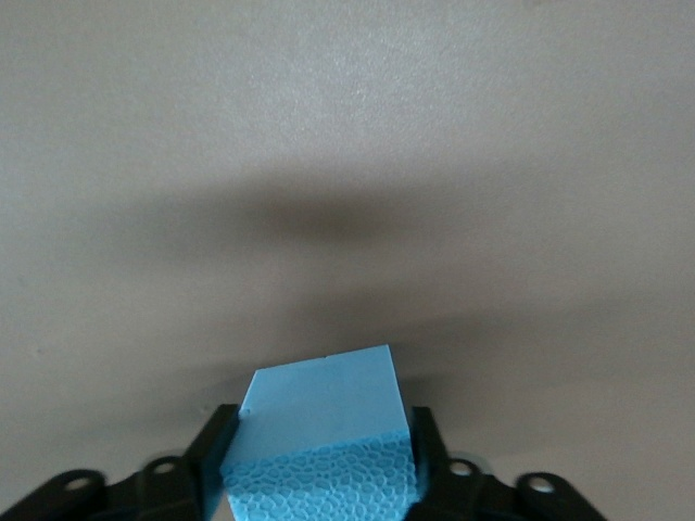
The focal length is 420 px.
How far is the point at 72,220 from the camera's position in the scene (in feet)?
0.54

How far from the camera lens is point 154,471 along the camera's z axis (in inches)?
4.33

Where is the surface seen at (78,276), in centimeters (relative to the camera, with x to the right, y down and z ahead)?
(-11.1, 0.4, 17.0)

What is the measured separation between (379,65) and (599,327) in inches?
5.74

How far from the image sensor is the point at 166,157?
6.26 inches

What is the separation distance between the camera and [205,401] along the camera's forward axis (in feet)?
0.62

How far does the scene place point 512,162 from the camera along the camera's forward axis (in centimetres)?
16.4

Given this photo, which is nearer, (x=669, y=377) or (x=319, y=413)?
(x=319, y=413)

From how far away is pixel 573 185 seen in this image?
0.17 metres

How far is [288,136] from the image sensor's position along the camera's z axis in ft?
0.52

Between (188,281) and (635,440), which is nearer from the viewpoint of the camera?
(188,281)

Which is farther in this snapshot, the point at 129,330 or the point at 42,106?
the point at 129,330

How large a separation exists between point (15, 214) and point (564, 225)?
219 millimetres

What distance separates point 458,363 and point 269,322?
0.09m

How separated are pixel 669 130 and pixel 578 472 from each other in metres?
0.16

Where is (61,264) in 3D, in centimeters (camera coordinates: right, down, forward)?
(-11.7, 0.0, 16.9)

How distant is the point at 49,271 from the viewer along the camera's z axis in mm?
170

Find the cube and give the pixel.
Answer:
(323, 435)
